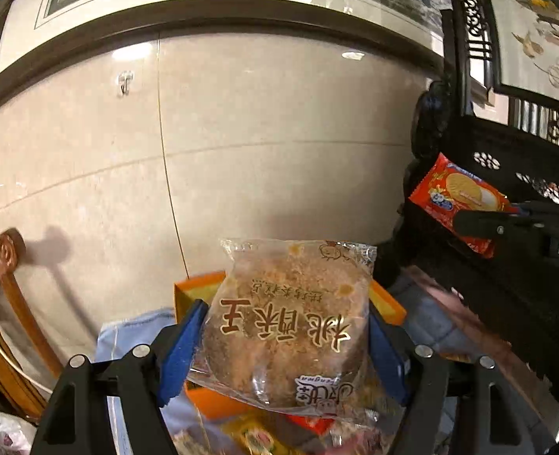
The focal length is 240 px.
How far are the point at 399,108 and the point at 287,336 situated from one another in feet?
1.796

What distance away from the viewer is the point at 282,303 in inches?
3.94

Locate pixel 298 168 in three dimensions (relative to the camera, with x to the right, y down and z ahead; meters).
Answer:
(0.035, -0.110, 0.438)

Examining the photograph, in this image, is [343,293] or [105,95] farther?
[105,95]

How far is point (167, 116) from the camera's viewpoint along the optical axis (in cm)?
32.1

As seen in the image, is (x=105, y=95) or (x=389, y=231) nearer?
(x=105, y=95)

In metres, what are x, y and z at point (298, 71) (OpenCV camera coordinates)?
(0.032, -0.273, 0.356)

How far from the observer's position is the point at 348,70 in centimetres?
38.0

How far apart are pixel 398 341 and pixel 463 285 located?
508 mm

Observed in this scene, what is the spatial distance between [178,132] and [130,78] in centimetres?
13.1

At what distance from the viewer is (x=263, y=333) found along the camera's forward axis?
0.297 ft

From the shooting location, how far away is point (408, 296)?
0.505 metres

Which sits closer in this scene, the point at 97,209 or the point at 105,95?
the point at 105,95

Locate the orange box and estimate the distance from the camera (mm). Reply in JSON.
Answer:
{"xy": [196, 289], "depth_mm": 409}

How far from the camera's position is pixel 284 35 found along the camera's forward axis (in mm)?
317

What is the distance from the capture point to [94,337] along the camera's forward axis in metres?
0.423

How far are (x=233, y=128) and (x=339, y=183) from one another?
0.239 m

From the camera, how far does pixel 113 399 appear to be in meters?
0.262

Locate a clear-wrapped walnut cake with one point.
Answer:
[286,320]
